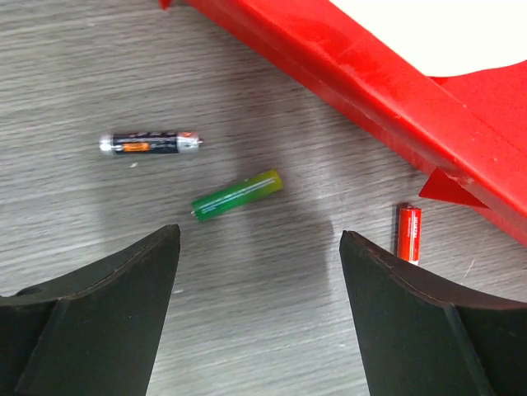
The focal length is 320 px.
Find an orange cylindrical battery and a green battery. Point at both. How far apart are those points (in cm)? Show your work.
Orange cylindrical battery: at (408, 237), depth ≈ 15.9 cm
Green battery: at (257, 187), depth ≈ 14.9 cm
Difference in the image plane ≈ 7.9 cm
Depth difference = 15.9 - 14.9 = 1.0 cm
Straight-line distance = √(difference in the image plane² + depth difference²) = √(7.9² + 1.0²) = 8.0 cm
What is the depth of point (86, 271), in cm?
9.1
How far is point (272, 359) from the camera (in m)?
0.165
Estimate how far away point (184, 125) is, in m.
0.151
